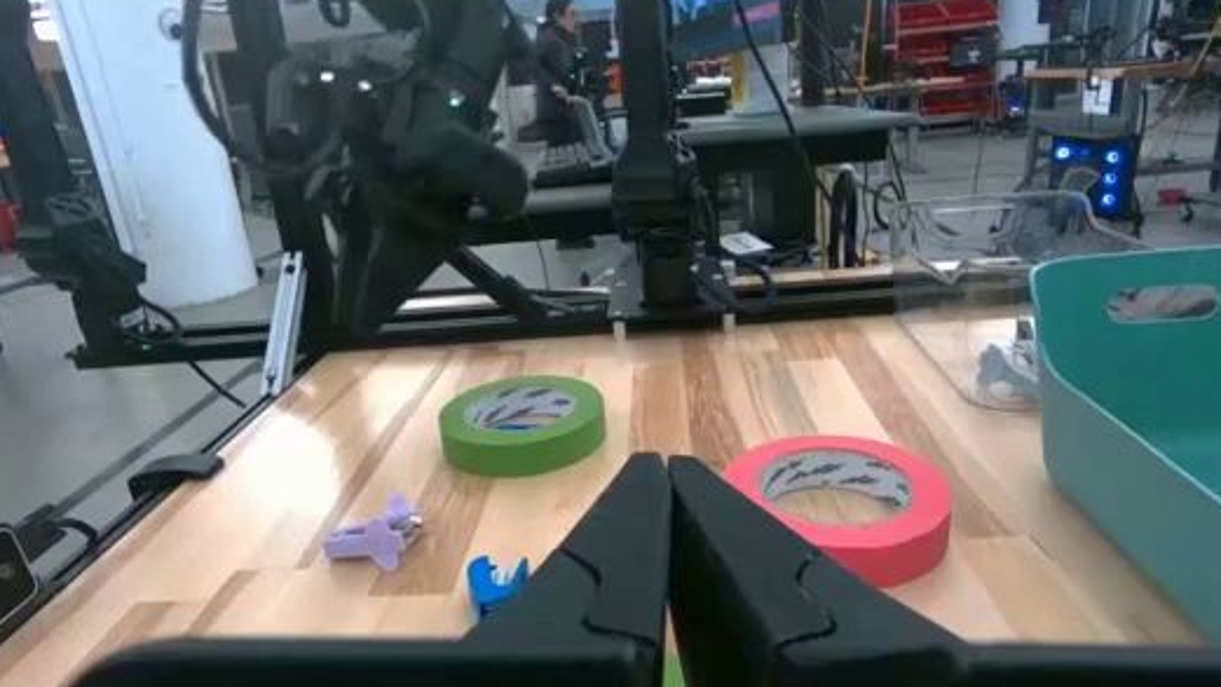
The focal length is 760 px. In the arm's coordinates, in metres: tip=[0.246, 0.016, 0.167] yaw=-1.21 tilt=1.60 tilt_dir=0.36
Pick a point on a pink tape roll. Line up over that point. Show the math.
Pink tape roll: pixel (891, 549)
Spot straight below the gripper: below the picture
Gap right in the picture ≈ 0.117 m
Gap up in the picture ≈ 0.213 m
Picture right, in the arm's axes = (cos(yaw), sin(yaw)) = (cos(-1.21), sin(-1.21)) = (0.353, -0.936)
Picture up, in the arm's axes = (-sin(yaw), cos(yaw)) = (0.936, 0.353)
Move = gap right × picture right + gap up × picture up = 0.117 × (0.353, -0.936) + 0.213 × (0.936, 0.353) = (0.241, -0.034) m
New position = tip + move = (0.246, 0.016) + (0.241, -0.034) = (0.487, -0.018) m
Distance to move = √(0.241² + (-0.034)²) = 0.243 m
Already lined up (within 0.02 m)? 0.243 ≥ 0.02, so no
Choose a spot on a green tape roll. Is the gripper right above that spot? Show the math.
Green tape roll: pixel (523, 425)
Spot straight below the gripper: below the picture
Gap right in the picture ≈ -0.074 m
Gap up in the picture ≈ 0.383 m
Picture right, in the arm's axes = (cos(yaw), sin(yaw)) = (cos(-1.21), sin(-1.21)) = (0.353, -0.936)
Picture up, in the arm's axes = (-sin(yaw), cos(yaw)) = (0.936, 0.353)
Move = gap right × picture right + gap up × picture up = -0.074 × (0.353, -0.936) + 0.383 × (0.936, 0.353) = (0.332, 0.204) m
New position = tip + move = (0.246, 0.016) + (0.332, 0.204) = (0.578, 0.220) m
Distance to move = √(0.332² + 0.204²) = 0.390 m
Lined up (within 0.02 m)? 0.390 ≥ 0.02, so no
